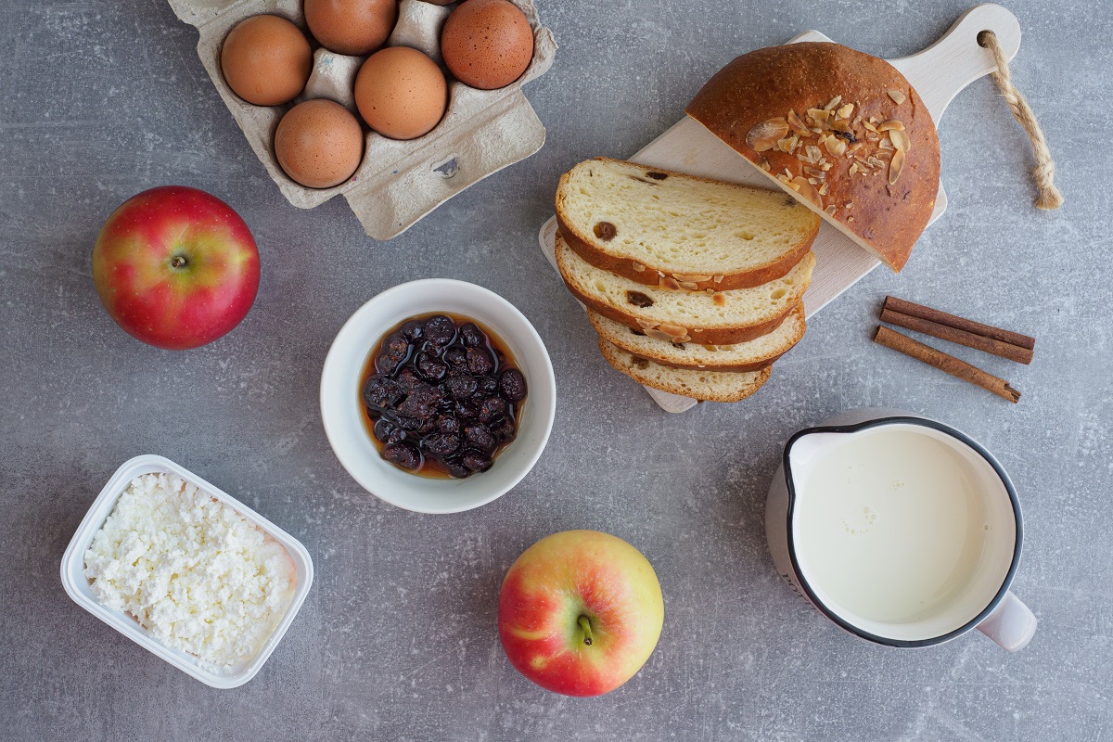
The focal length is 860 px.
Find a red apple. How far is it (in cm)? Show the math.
Location: (580, 612)
Edges: (518, 670), (641, 556)
Span in the image = √((641 - 518)² + (670 - 556)²) = 168 px
Physical span ≈ 7.7 cm
Distance = focal length × physical span / span in the image = 860 × 7.7 / 168 = 39.4 cm
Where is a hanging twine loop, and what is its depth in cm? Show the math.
Location: (1026, 122)
Edges: (986, 31), (1057, 207)
Span in the image = √((1057 - 986)² + (207 - 31)²) = 190 px
Physical span ≈ 9.6 cm
Distance = focal length × physical span / span in the image = 860 × 9.6 / 190 = 43.5 cm
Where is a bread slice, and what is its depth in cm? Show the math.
Location: (679, 226)
Edges: (556, 206), (811, 246)
Span in the image = √((811 - 556)² + (246 - 206)²) = 258 px
Physical span ≈ 12.2 cm
Distance = focal length × physical span / span in the image = 860 × 12.2 / 258 = 40.7 cm
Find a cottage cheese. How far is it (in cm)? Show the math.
Location: (189, 569)
Edges: (109, 517), (276, 625)
Span in the image = √((276 - 109)² + (625 - 517)²) = 199 px
Physical span ≈ 9.2 cm
Distance = focal length × physical span / span in the image = 860 × 9.2 / 199 = 39.8 cm
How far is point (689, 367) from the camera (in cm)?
40.7
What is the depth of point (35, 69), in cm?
42.9
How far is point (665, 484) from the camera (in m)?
0.443
